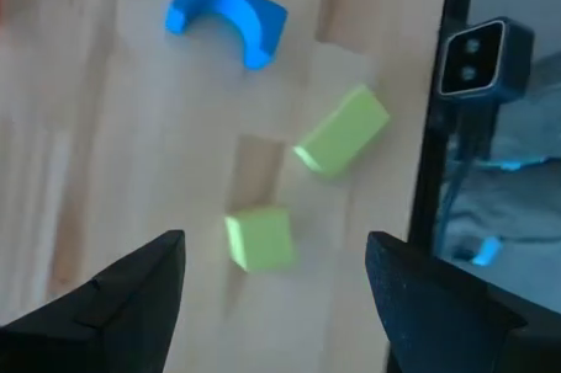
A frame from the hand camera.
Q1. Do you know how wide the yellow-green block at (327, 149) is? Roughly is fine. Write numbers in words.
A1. three centimetres

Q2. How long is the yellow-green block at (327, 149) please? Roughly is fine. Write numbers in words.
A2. six centimetres

